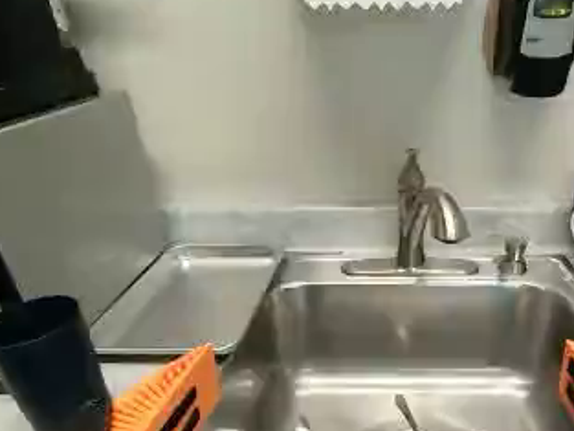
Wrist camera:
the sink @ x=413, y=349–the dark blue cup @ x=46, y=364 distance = 0.578 metres
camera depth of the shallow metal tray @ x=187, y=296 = 0.818 metres
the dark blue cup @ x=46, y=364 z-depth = 0.479 metres
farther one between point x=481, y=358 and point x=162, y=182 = Point x=162, y=182
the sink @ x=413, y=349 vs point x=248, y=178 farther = Point x=248, y=178
